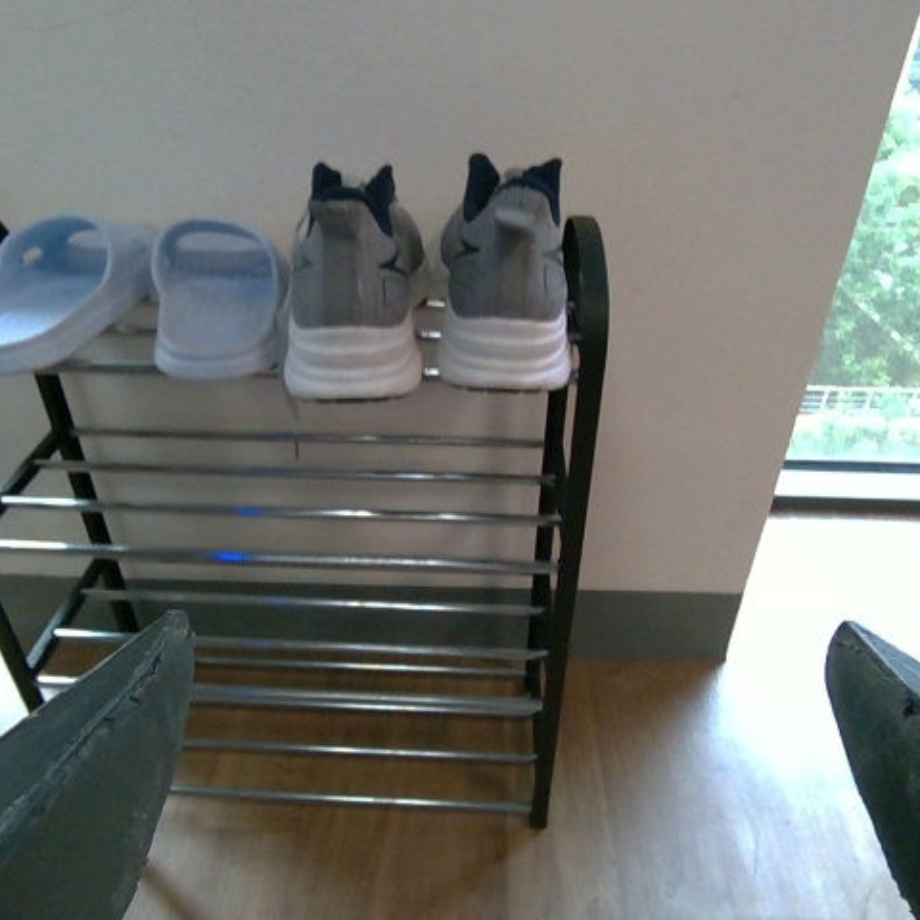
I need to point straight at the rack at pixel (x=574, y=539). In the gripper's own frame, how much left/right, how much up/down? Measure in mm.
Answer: 73 mm right and 222 mm down
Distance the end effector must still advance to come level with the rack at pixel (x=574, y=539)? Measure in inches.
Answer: approx. 13.3 in
